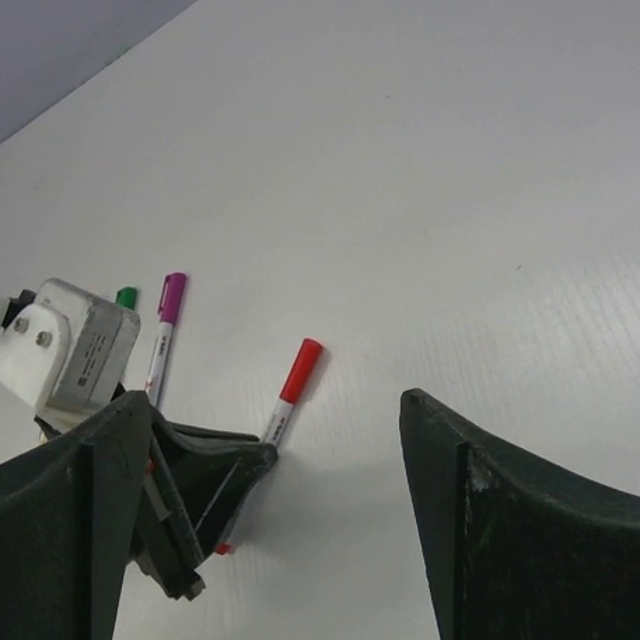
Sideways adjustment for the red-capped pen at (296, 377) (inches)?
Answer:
Seen from the wrist camera, the red-capped pen at (296, 377) is offset from the fingertips by 0.5 in to the right.
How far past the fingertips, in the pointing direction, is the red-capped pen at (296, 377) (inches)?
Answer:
The forward distance from the fingertips along the tool axis to the red-capped pen at (296, 377) is 4.5 in.
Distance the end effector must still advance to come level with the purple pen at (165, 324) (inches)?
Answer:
In the gripper's forward direction, the gap from the tips to the purple pen at (165, 324) measures 7.5 in.
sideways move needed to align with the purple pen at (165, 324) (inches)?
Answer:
The side-to-side move that centers the gripper on the purple pen at (165, 324) is 3.3 in to the left.
